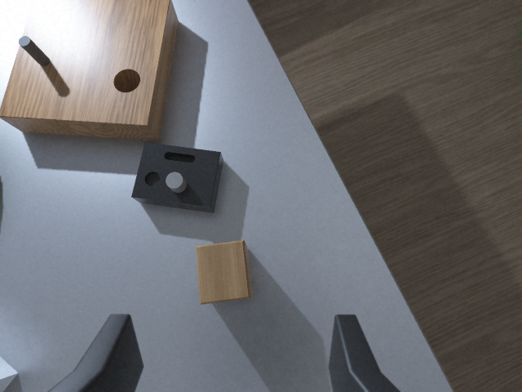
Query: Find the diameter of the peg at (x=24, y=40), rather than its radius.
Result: ~0.9 centimetres.
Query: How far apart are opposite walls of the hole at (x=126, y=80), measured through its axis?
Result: ~2.3 centimetres.
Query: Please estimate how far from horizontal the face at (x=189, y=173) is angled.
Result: ~0 degrees.
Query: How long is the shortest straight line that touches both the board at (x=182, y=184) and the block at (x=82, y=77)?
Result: ~1.0 centimetres.
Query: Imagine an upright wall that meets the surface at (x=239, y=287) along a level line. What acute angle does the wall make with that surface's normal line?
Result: ~0 degrees.
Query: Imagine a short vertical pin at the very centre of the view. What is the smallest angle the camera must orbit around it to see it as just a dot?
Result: ~15 degrees.
